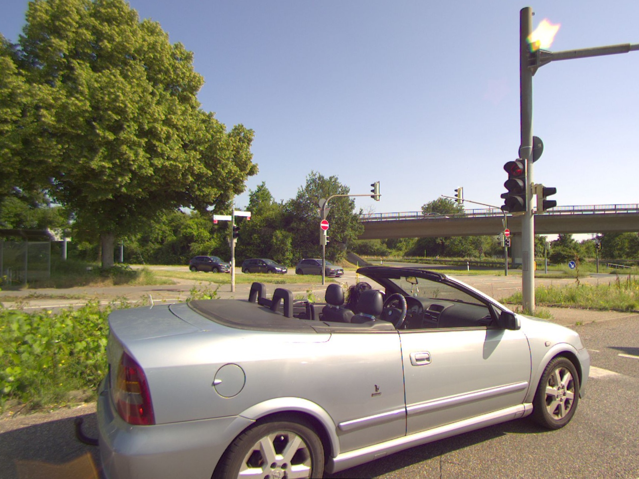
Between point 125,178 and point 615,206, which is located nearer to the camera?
point 125,178

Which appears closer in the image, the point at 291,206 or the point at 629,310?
the point at 629,310

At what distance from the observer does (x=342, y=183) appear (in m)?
52.5

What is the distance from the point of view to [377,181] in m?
25.6

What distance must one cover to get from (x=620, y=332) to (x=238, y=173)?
18192 millimetres

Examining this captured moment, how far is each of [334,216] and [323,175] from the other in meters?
5.37

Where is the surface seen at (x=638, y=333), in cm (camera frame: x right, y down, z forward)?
(558, 158, 665)

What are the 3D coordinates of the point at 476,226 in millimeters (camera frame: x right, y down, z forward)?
(22362, -1828, 55003)

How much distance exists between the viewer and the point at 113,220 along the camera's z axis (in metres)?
22.0

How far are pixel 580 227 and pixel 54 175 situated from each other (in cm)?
6028

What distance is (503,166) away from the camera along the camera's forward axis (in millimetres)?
8625

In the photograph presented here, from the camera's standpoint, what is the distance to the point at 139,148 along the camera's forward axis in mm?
17925

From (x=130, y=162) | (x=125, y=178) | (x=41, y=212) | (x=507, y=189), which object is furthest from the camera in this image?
(x=41, y=212)

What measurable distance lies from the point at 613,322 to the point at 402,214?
4858 cm

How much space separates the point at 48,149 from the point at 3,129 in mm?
3892

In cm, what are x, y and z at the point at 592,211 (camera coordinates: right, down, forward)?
(3483, -345, 4884)

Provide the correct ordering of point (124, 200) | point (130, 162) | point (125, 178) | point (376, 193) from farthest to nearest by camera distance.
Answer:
point (376, 193)
point (124, 200)
point (125, 178)
point (130, 162)

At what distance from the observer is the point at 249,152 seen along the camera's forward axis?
21.6 meters

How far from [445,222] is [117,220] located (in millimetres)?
44837

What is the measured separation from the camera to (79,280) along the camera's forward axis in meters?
19.4

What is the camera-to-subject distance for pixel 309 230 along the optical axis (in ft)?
166

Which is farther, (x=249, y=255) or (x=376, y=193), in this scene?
(x=249, y=255)

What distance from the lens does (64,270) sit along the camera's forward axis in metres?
23.6
